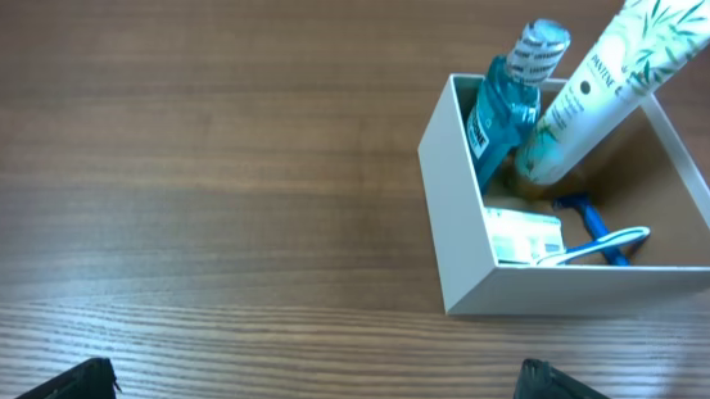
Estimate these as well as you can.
Please state the horizontal and vertical adjustment that aligns the gripper's axis with the white tube at column 660, row 31. -> 227 millimetres to the right / 71 millimetres up.
